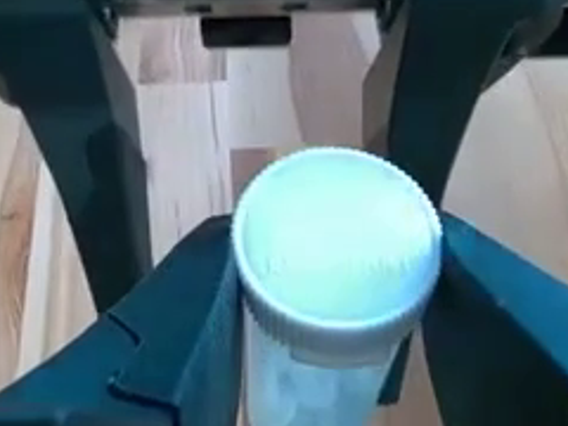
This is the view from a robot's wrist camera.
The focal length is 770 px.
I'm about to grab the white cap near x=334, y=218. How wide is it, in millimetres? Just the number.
25

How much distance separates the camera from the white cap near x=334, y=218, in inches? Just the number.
4

